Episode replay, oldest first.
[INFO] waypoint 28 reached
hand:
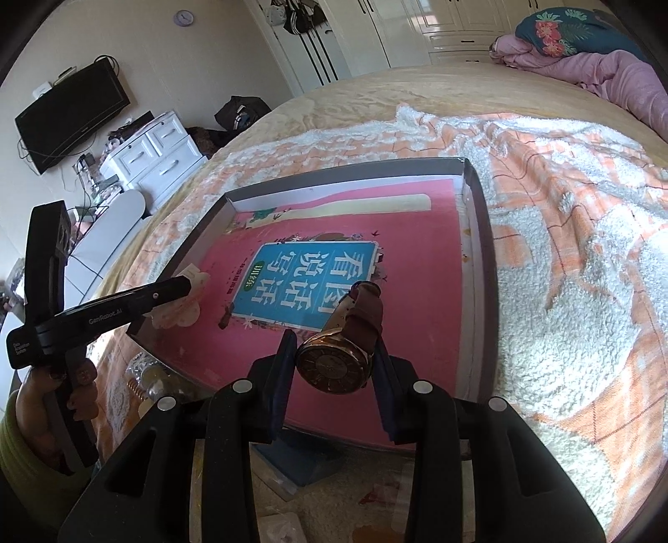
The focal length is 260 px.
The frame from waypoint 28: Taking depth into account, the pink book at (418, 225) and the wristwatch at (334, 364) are 15.1 cm apart.
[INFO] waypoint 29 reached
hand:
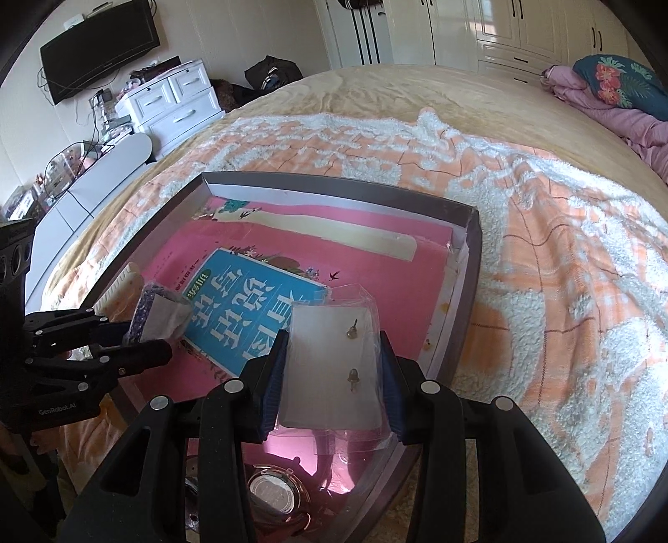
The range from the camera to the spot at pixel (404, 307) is 15.7 cm.
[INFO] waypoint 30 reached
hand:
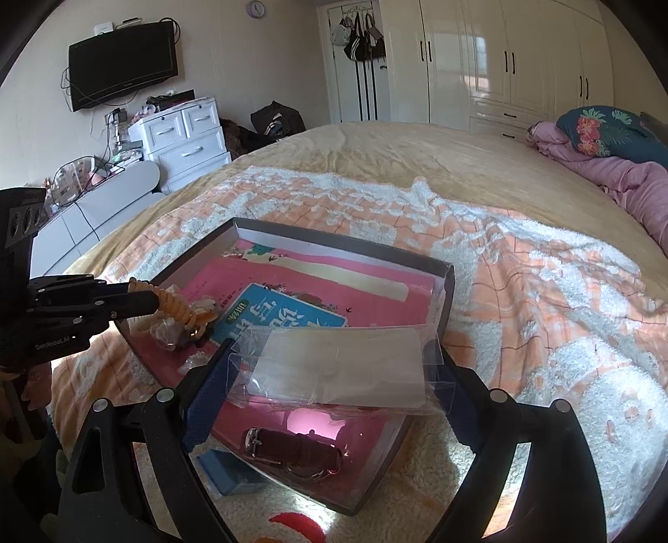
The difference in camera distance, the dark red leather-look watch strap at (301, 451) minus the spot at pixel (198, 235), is -30.7 cm.
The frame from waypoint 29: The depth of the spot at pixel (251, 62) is 159.1 cm.
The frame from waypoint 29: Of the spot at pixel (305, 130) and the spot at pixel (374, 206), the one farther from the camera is the spot at pixel (305, 130).
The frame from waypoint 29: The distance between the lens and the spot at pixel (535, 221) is 16.8 cm.
